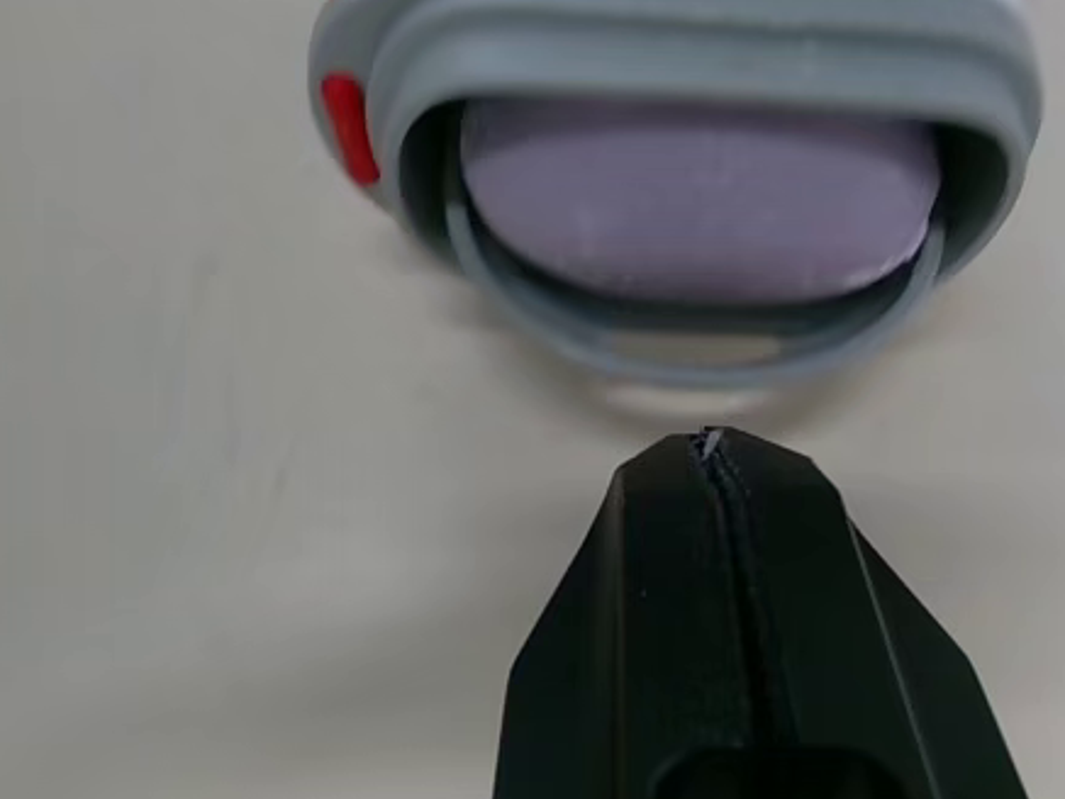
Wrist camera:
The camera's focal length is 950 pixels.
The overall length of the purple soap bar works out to 49 millimetres.
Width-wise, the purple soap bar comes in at 21 millimetres.
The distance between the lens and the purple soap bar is 98 millimetres.
